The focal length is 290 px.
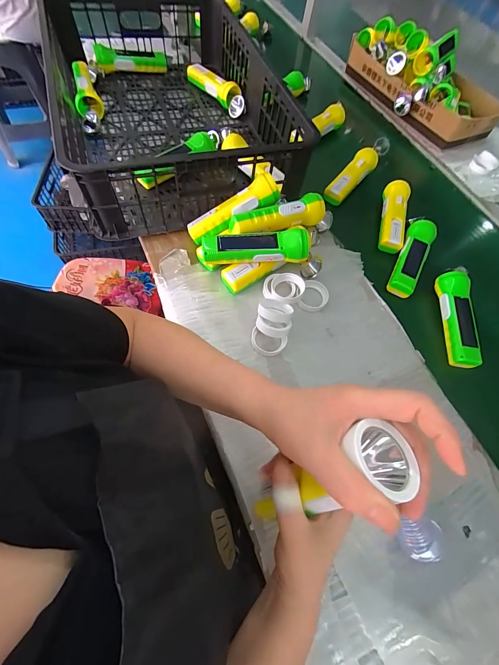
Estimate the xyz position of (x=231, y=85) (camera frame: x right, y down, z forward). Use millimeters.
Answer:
(-38, -525, 615)

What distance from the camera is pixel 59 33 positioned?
543mm

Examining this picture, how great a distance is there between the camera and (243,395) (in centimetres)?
25.4

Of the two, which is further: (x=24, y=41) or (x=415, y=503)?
(x=24, y=41)

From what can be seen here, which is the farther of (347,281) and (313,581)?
(347,281)

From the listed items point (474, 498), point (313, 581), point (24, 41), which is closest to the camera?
point (313, 581)

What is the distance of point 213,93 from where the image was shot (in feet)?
2.102

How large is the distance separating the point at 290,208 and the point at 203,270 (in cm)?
17.4

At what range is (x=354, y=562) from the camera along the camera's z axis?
1.095 ft

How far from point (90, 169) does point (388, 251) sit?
0.494 meters

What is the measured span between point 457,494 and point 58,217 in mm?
1404

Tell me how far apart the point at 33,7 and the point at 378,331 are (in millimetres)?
1348

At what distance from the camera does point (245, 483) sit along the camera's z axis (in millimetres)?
356

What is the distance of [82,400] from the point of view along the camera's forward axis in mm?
189

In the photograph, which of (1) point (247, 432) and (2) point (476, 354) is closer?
(1) point (247, 432)

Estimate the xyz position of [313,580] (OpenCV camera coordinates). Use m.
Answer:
(0.052, 0.201, 0.235)

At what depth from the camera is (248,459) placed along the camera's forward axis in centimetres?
37.0

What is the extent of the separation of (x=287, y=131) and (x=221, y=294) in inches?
12.94

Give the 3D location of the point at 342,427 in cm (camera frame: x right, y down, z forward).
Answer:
(6.4, 6.5, 20.0)

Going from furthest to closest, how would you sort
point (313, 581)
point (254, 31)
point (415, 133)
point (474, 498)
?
point (254, 31), point (415, 133), point (474, 498), point (313, 581)

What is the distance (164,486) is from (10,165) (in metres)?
1.771

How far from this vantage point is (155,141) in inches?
23.55

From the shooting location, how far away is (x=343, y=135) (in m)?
0.832
